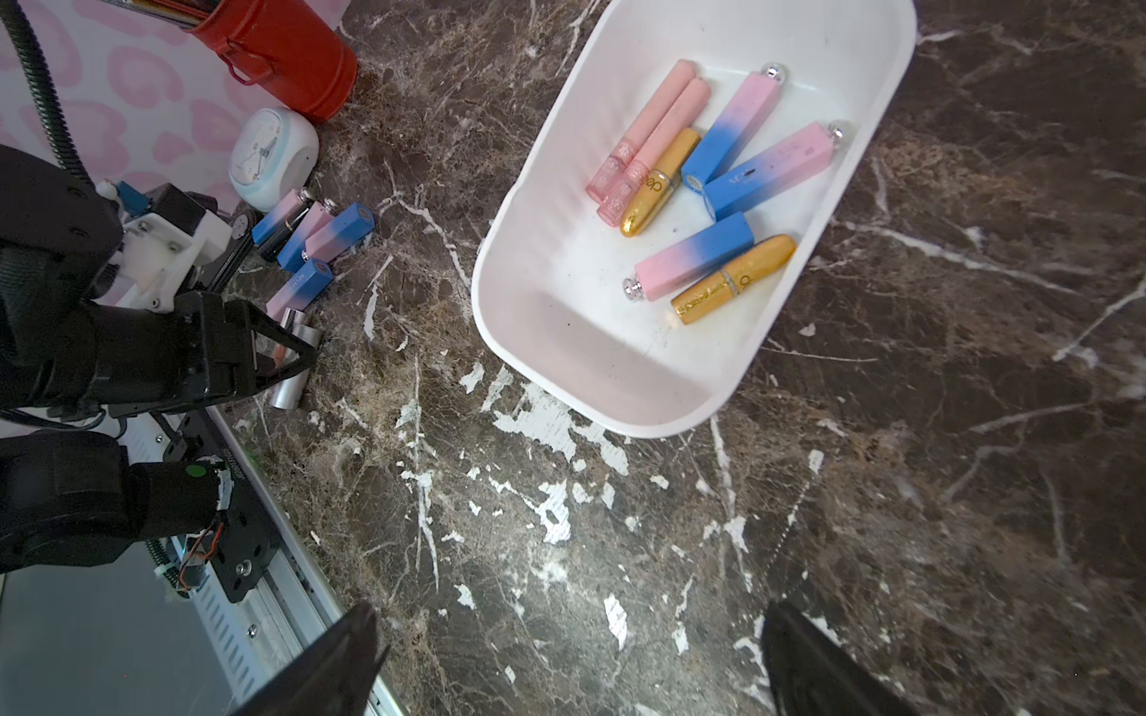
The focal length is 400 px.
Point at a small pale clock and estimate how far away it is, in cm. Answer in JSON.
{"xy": [276, 147], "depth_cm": 41.5}
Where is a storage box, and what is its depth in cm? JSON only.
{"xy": [646, 374], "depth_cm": 26.1}
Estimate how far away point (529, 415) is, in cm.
29.2
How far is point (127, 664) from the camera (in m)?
0.41
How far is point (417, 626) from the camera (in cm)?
29.7
